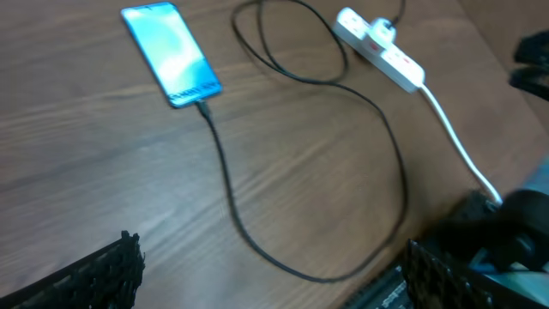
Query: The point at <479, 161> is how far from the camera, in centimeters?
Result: 57.4 centimeters
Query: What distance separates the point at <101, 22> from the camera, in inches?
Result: 14.3 inches
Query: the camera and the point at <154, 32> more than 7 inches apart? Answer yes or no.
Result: Yes
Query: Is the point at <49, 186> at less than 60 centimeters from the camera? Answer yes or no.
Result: Yes
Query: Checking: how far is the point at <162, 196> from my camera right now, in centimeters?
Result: 32.4 centimeters
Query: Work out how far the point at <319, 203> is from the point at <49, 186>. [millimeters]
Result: 320 millimeters
